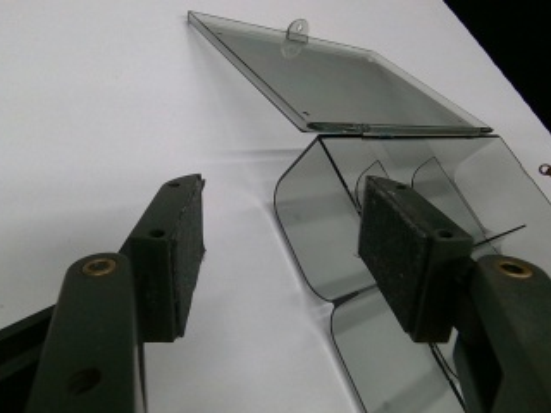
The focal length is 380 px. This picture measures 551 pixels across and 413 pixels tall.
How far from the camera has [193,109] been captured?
0.187m

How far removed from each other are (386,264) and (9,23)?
0.593 feet

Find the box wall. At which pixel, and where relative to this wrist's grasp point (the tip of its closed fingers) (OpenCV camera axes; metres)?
(305, 202), offset (0.008, -0.004, 0.049)

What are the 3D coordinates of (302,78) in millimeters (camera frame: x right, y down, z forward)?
(15, -74, 216)

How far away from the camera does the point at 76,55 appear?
0.543 ft

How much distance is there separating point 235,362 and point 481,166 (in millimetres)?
229

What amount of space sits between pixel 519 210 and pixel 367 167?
12.6 cm

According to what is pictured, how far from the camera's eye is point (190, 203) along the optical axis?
0.292ft

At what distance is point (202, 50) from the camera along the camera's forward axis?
215mm

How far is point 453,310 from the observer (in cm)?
8.2

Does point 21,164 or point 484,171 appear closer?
point 21,164

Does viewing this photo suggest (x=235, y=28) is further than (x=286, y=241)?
Yes

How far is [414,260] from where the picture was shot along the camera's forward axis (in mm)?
82

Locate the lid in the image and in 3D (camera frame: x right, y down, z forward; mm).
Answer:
[340,81], at (40, -78, 237)

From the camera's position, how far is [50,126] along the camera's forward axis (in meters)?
0.142

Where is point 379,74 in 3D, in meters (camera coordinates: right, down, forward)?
(0.082, -0.104, 0.297)

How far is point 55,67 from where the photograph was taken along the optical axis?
15.6cm

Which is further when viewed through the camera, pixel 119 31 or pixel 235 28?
pixel 235 28
